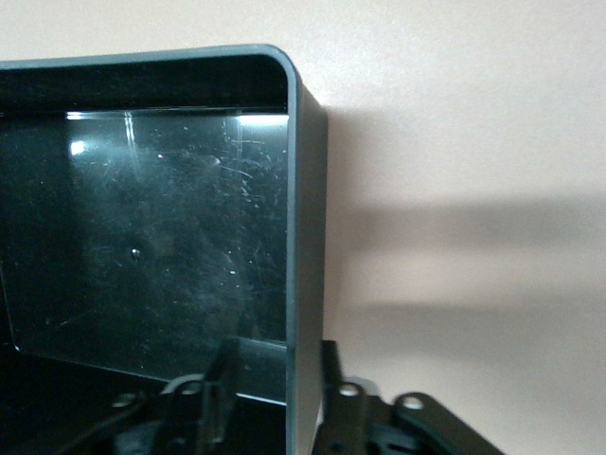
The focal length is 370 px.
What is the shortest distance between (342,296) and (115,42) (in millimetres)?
249

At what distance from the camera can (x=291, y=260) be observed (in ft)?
0.446

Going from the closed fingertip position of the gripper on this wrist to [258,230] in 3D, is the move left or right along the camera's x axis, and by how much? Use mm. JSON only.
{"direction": "left", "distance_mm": 22}

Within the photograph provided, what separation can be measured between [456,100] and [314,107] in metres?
0.099

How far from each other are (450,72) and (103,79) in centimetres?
18.6

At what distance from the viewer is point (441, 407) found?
0.107 meters

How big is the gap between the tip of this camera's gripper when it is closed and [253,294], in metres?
0.115

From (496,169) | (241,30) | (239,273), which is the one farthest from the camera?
(239,273)

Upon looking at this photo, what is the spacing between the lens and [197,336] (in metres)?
0.296

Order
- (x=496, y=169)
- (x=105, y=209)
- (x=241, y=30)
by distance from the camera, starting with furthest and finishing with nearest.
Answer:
(x=105, y=209)
(x=241, y=30)
(x=496, y=169)

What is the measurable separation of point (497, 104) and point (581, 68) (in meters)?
0.043

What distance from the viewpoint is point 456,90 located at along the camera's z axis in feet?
0.702

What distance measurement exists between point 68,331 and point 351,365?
259mm

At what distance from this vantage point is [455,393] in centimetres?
24.8

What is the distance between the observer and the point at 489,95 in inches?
8.27

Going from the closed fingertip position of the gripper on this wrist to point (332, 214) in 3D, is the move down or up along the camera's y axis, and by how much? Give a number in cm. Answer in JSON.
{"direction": "up", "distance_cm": 6.9}

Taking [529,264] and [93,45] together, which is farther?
[93,45]

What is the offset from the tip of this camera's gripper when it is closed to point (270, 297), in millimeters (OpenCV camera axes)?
(-15, -9, 107)

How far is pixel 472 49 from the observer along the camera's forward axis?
0.682 ft

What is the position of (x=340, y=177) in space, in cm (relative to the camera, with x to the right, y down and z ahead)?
(2.3, -3.4, 24.1)

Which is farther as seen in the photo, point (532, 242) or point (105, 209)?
point (105, 209)

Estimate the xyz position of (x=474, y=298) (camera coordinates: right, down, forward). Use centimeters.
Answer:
(10.8, 4.4, 23.3)

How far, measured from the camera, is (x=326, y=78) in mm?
233

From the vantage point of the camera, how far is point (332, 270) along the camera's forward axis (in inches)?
10.02

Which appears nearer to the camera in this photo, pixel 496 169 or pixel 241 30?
pixel 496 169

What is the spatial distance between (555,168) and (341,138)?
0.412 ft

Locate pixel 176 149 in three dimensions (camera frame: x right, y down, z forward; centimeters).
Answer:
(-9.4, -5.8, 26.8)
